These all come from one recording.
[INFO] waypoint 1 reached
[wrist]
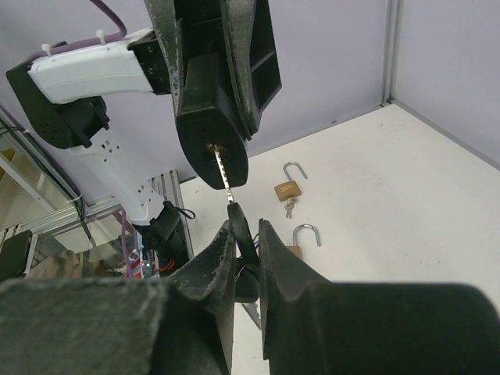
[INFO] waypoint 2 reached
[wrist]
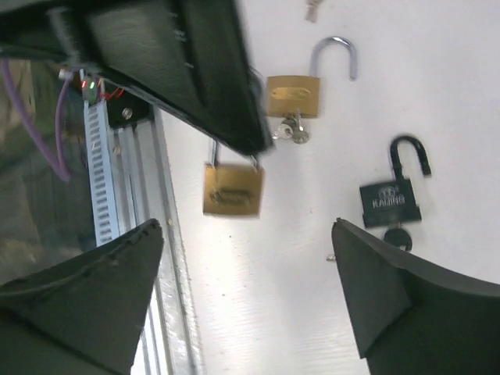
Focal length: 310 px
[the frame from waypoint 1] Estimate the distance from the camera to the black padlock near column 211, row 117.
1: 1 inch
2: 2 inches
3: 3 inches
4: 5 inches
4
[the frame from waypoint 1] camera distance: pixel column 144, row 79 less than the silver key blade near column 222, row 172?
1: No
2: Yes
1
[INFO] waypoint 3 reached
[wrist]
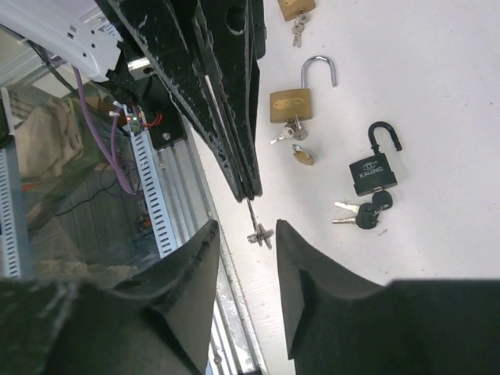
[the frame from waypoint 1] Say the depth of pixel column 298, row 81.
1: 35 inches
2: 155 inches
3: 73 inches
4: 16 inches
1
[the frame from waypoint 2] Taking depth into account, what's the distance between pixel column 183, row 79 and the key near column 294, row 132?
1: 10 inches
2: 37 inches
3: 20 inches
1
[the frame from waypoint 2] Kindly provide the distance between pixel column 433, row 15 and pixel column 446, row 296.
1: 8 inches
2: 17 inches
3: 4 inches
2
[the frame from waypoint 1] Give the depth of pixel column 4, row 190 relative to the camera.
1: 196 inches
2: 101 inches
2
